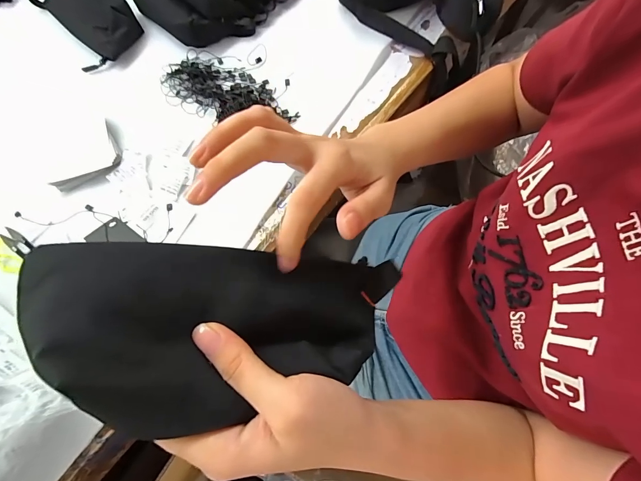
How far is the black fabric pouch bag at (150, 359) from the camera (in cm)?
17.9
